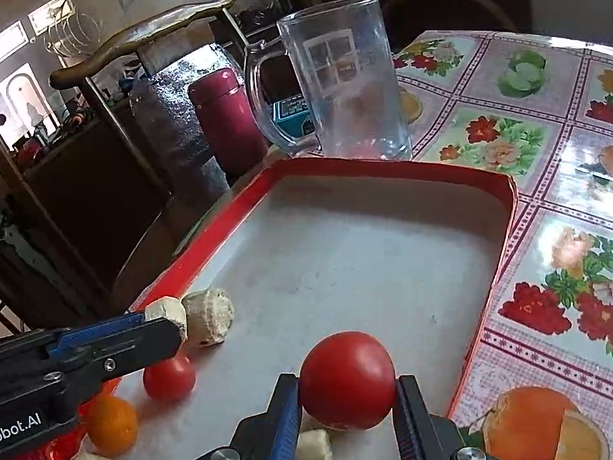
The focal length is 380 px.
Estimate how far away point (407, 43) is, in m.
1.470
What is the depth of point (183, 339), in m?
0.168
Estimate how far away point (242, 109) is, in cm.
42.4
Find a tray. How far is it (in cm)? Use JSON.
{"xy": [397, 168], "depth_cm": 26.9}
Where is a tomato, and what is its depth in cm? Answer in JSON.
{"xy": [347, 381], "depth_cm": 11.0}
